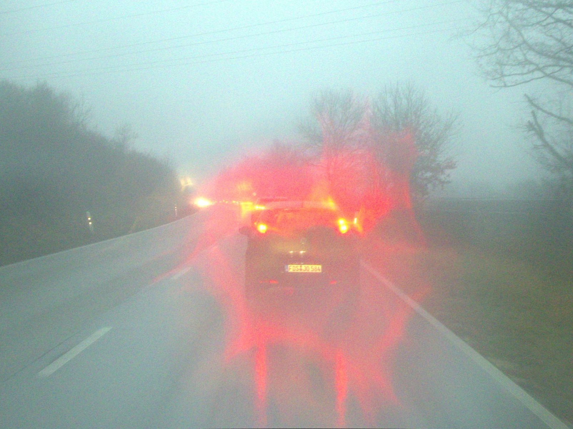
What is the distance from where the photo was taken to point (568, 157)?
115 ft

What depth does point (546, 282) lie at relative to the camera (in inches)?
953

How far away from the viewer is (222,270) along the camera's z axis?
16.5 metres

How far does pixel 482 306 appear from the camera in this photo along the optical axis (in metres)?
16.7

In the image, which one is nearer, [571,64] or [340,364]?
[340,364]

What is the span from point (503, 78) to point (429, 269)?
45.7ft

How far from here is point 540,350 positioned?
1205 cm

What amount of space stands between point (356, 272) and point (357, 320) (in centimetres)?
67

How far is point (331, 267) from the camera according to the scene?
54.4ft

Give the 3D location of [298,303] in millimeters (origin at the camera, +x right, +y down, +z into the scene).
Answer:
(165, 1203, 16642)

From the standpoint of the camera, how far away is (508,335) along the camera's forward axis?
1344 cm

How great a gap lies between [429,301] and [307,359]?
2275mm

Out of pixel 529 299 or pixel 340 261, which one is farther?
pixel 529 299

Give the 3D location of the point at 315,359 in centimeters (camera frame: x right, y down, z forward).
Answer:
(39, 195, 1660)

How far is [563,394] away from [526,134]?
26144 mm

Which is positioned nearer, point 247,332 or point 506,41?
point 247,332

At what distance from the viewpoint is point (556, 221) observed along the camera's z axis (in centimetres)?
3026

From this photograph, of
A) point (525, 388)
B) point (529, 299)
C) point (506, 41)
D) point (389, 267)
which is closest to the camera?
point (525, 388)

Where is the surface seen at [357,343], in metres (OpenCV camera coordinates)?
(0.95, 1.72, 16.41)

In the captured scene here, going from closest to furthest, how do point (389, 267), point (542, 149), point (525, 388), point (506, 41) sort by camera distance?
1. point (525, 388)
2. point (389, 267)
3. point (506, 41)
4. point (542, 149)

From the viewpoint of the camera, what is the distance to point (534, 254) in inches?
1242

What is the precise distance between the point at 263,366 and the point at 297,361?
481 millimetres

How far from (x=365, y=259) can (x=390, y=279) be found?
0.45m
